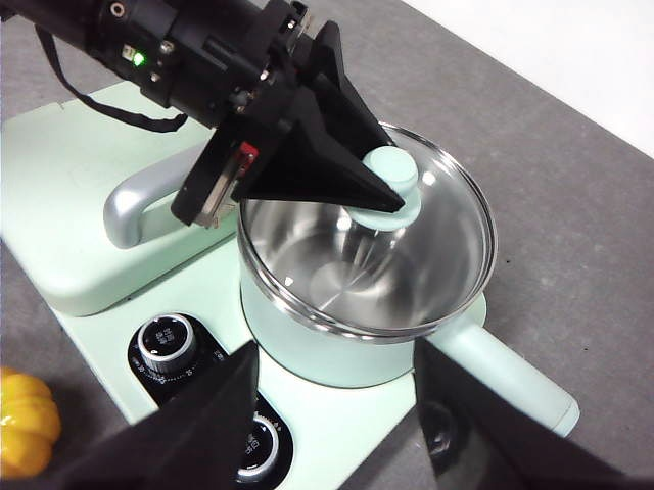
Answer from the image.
closer to camera (the small steamer at (307, 336) vs the lid at (451, 213)): small steamer
straight-line distance the lid at (451, 213) to the small steamer at (307, 336) (inches): 5.0
the surface at (232, 149)/the surface at (254, 231) closer to camera: surface at (232, 149)
farther one between the surface at (379, 271) and the surface at (505, 95): surface at (505, 95)
the surface at (622, 166) depth value (inches): 22.6
range the surface at (232, 149) to the surface at (278, 436) (inches): 7.0
range to the surface at (153, 248) (inches): 12.3
measured depth of the surface at (278, 436) (inches): 11.0
